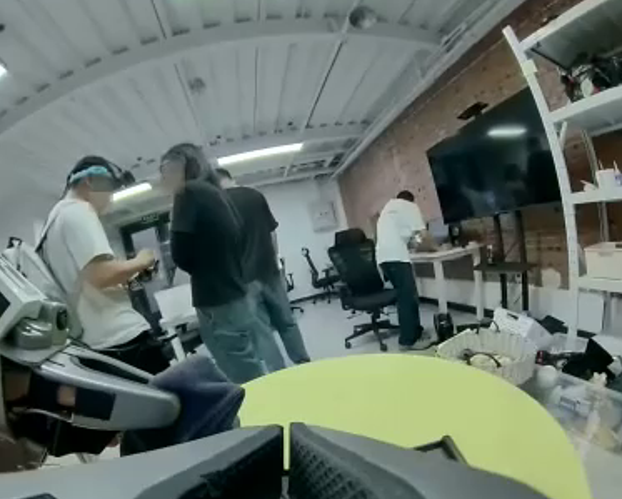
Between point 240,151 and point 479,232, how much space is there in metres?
3.38

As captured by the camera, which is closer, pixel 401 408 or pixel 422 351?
pixel 401 408

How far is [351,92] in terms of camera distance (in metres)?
3.37

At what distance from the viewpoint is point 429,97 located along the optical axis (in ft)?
9.23

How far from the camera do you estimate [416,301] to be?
207.3 centimetres

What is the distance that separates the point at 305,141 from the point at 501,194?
10.132ft

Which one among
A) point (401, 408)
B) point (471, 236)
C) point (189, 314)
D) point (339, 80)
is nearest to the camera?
point (401, 408)

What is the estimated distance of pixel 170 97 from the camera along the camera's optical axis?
2.43 meters

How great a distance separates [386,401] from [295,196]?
5.40m

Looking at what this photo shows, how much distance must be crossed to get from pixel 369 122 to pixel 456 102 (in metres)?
2.11

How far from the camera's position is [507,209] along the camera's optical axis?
1715 millimetres

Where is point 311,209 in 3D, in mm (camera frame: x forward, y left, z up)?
(5553, -6, 865)

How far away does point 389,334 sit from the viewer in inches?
100.74

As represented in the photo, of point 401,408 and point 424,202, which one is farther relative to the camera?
point 424,202

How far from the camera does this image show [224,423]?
16.1 cm

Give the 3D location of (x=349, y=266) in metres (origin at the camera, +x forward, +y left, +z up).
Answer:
(2.770, -0.420, -0.176)

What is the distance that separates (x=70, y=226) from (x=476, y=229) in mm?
3122

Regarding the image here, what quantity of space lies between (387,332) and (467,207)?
148.1cm

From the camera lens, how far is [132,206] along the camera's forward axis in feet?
14.58

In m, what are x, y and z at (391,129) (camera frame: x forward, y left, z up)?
(3.711, -1.186, 1.808)

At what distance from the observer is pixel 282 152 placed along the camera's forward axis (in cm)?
467.6

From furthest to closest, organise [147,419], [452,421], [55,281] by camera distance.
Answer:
[55,281]
[452,421]
[147,419]

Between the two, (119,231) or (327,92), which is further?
(119,231)
